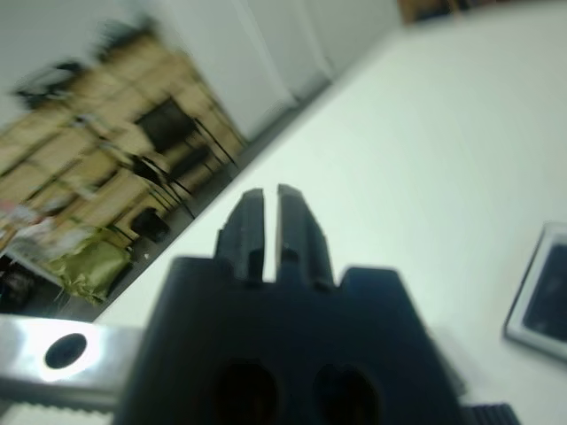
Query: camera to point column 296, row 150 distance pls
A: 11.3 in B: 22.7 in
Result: B
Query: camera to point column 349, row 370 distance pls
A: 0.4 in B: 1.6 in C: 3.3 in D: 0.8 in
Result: B
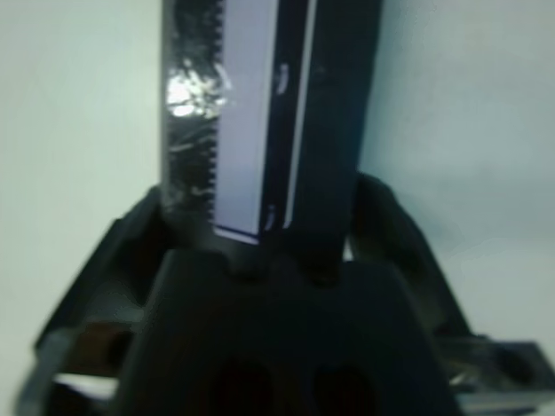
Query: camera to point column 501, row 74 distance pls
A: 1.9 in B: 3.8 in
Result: B
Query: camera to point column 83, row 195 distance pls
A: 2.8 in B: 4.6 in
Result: B
